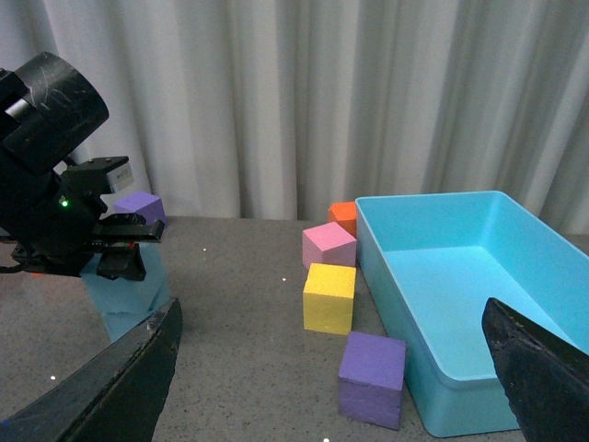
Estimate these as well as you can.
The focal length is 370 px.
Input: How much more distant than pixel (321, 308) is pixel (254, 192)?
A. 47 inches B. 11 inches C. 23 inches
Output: B
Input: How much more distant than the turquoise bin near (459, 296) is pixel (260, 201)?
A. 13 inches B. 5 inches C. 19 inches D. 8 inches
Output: D
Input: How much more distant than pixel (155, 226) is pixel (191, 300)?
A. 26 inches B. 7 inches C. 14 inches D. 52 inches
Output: B
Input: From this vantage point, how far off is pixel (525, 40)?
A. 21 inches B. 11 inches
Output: A
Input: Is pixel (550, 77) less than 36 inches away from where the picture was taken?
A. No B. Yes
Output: B
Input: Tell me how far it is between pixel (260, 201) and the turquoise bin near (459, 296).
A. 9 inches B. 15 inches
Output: B
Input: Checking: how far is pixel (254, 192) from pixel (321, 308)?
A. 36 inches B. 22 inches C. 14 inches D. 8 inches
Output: C
